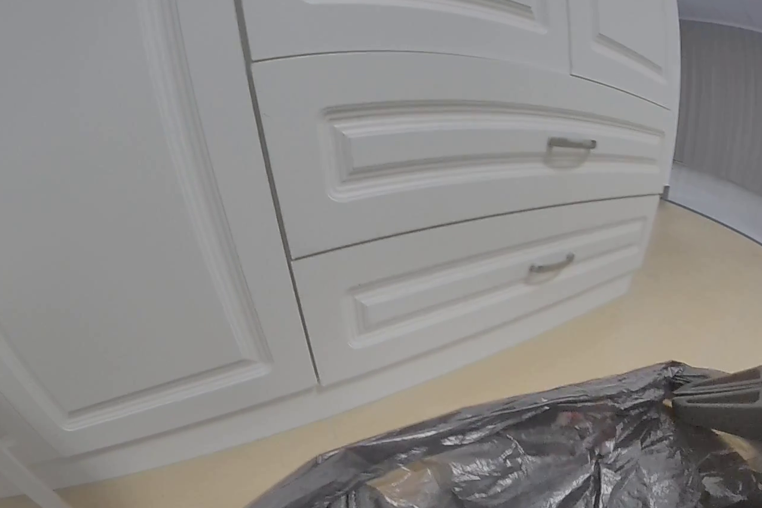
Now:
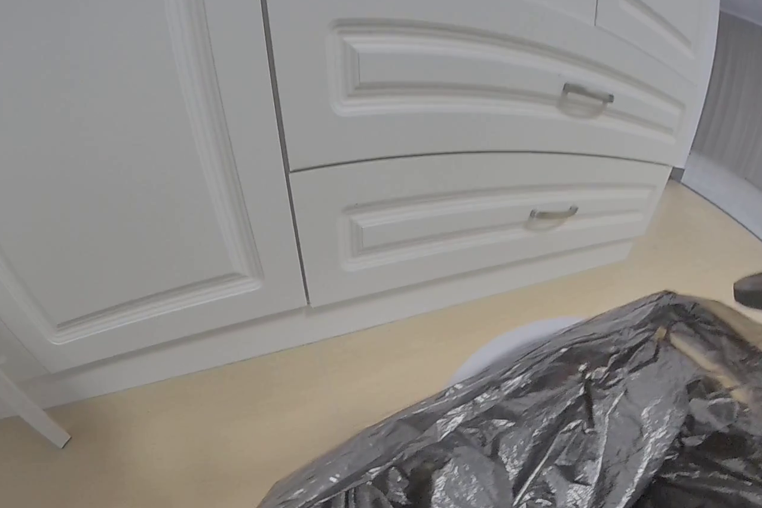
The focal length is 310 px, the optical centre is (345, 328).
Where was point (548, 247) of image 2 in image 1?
[550, 297]
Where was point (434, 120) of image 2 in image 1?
[427, 195]
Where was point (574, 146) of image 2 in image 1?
[563, 197]
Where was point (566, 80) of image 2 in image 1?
[550, 135]
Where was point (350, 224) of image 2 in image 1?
[354, 304]
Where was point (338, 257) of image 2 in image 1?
[345, 336]
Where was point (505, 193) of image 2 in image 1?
[502, 254]
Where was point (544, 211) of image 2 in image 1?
[542, 265]
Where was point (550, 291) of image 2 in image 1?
[556, 338]
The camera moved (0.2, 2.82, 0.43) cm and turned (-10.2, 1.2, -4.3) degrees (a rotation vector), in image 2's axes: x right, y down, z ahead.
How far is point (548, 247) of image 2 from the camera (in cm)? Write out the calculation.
In image 1: (550, 297)
Lens distortion: too large to triangulate
Depth ≈ 47.3 cm
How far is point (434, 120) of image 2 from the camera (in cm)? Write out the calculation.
In image 1: (427, 195)
Lens distortion: too large to triangulate
Depth ≈ 28.1 cm
